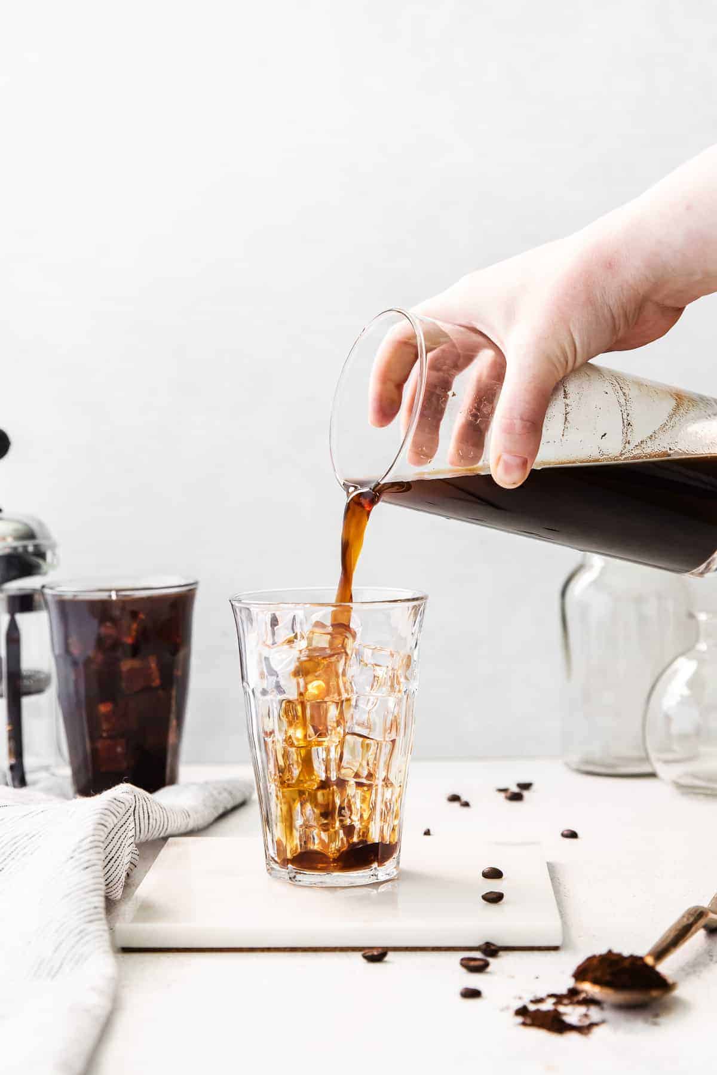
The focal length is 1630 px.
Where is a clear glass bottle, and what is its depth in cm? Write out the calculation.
Location: (615, 658)
Edges: (598, 772), (630, 564)
Apparent size = √((630 − 598)² + (772 − 564)²) = 210 px
True size ≈ 13.2 cm
Distance = focal length × true size / apparent size = 1630 × 13.2 / 210 = 102.5 cm
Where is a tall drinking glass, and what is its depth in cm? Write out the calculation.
Location: (330, 727)
Edges: (328, 589), (334, 884)
Apparent size = √((334 − 328)² + (884 − 589)²) = 295 px
True size ≈ 13.4 cm
Distance = focal length × true size / apparent size = 1630 × 13.4 / 295 = 74.0 cm
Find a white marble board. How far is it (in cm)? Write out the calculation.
Location: (341, 917)
Edges: (128, 908), (554, 897)
Apparent size = √((554 − 128)² + (908 − 897)²) = 426 px
True size ≈ 18.6 cm
Distance = focal length × true size / apparent size = 1630 × 18.6 / 426 = 71.2 cm
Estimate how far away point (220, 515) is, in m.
1.098
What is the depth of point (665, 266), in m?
0.791
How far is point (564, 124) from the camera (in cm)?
107.6
